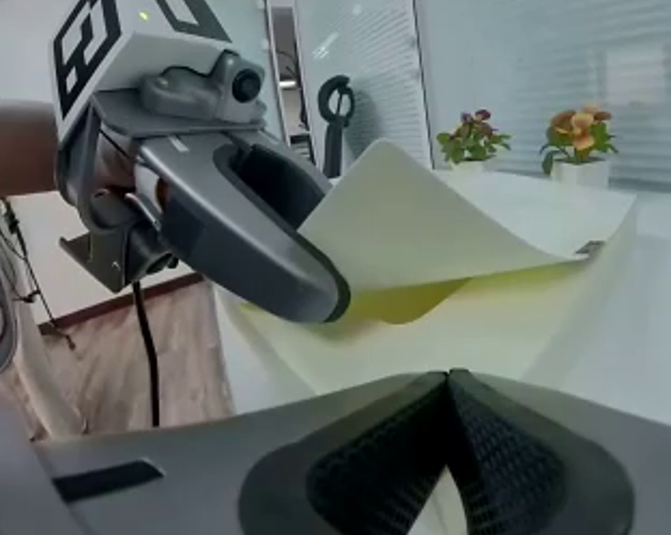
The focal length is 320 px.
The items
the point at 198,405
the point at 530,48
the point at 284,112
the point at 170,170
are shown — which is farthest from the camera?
the point at 284,112

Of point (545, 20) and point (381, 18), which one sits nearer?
point (545, 20)

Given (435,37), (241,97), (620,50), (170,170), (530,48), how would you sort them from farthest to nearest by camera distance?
(435,37)
(530,48)
(620,50)
(241,97)
(170,170)

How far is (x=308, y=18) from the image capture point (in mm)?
1420

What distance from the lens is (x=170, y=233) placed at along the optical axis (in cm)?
12.8

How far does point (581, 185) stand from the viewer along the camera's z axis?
0.337 meters

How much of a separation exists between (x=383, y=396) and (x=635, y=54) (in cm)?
59.3

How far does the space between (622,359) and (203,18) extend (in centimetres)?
31.6

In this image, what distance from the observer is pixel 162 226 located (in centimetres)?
12.8

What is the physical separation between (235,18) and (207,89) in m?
2.910

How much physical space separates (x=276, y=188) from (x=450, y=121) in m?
0.732

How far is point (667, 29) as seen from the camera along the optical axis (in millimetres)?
220

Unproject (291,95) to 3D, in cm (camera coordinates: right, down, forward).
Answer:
(-43.5, -139.9, 256.8)

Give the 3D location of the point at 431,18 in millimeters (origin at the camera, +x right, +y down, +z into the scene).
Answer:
(207, -649, 671)

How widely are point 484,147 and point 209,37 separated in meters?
0.458

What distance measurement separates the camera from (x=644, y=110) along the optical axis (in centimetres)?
31.1

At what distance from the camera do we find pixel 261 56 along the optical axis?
7.871 ft

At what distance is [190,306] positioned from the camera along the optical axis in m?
2.558

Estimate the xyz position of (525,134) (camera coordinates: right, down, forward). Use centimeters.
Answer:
(38.2, -27.4, 55.0)

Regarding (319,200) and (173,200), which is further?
(319,200)

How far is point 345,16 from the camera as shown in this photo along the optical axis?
108.3 centimetres

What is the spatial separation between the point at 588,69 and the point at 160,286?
3219 mm

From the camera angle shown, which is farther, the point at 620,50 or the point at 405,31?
the point at 405,31
